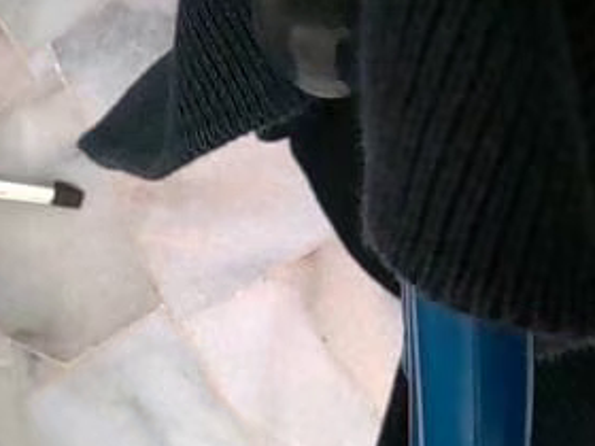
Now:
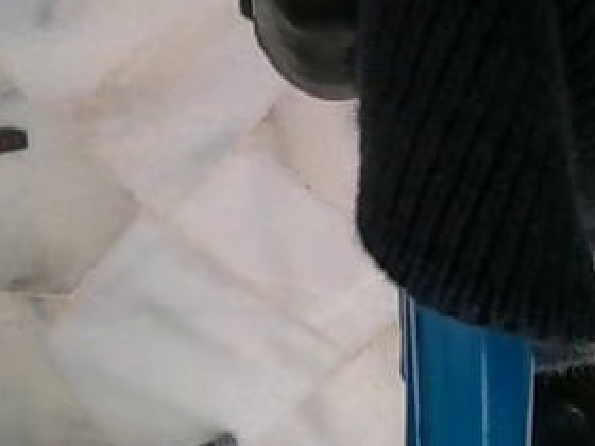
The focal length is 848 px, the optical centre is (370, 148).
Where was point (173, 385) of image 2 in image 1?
out of view
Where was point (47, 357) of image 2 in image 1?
[21, 418]
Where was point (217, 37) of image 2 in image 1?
[287, 164]
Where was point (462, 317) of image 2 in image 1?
on the gripper
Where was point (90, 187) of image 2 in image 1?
[121, 266]
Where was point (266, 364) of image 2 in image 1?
out of view
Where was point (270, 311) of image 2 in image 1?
out of view
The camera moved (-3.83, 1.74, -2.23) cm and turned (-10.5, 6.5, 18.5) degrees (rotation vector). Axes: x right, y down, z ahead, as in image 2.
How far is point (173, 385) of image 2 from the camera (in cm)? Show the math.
Same point in image 1: out of view, so can't triangulate
Estimated depth ≈ 97.9 cm
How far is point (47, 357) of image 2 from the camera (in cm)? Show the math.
Same point in image 1: (21, 418)
Lens distortion: small
With the camera's turn undone = (21, 418) rotated by (10.5, -6.5, -18.5) degrees = (7, 375)
Shift in x = 7 − 47 = -40 px
Pixels from centre = 7 − 370 = -363 px
Depth = (focal length × move right − pixels from centre × move ahead) ÷ shift = (848 × (-3.83) − (-363) × (-2.23)) ÷ (-40) = (-3247.84 − 809.49) ÷ (-40) = -4057.33 ÷ (-40) = 101.4 cm
